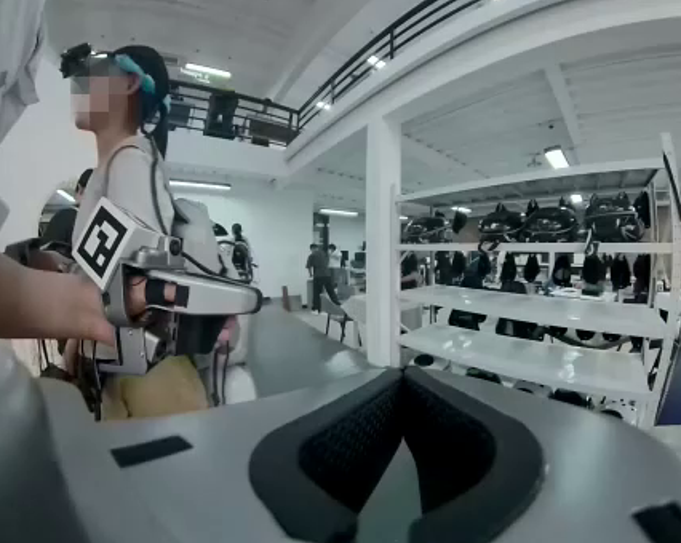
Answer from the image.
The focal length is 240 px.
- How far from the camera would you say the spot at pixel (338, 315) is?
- 3.12 m
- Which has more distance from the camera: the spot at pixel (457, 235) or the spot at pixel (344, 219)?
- the spot at pixel (344, 219)
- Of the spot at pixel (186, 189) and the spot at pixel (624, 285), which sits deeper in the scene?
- the spot at pixel (186, 189)
